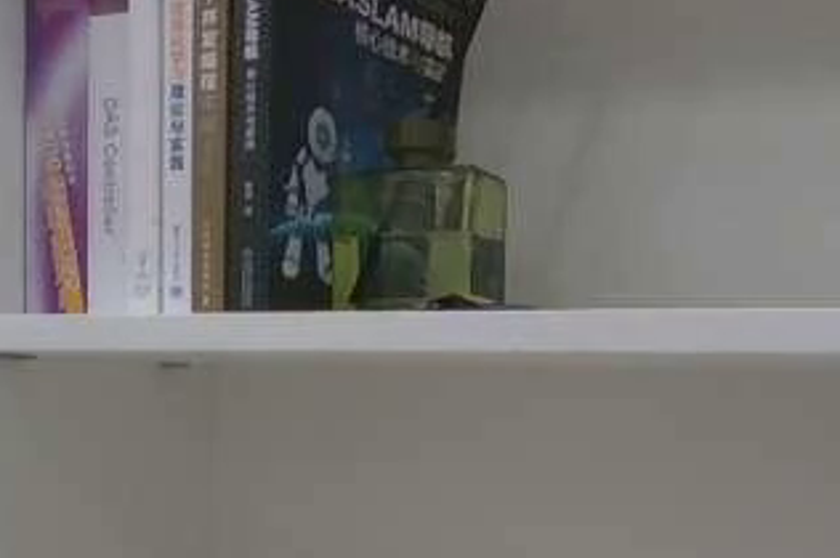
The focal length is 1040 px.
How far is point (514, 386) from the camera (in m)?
0.691
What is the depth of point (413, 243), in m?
0.576
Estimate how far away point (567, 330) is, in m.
0.441
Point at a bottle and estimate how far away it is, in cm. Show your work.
Pixel: (418, 227)
Edges: (336, 212), (506, 212)
Span in pixels = 506 − 336 = 170 px
Physical span ≈ 9.6 cm
Distance = focal length × physical span ÷ span in pixels = 1040 × 9.6 ÷ 170 = 58.7 cm
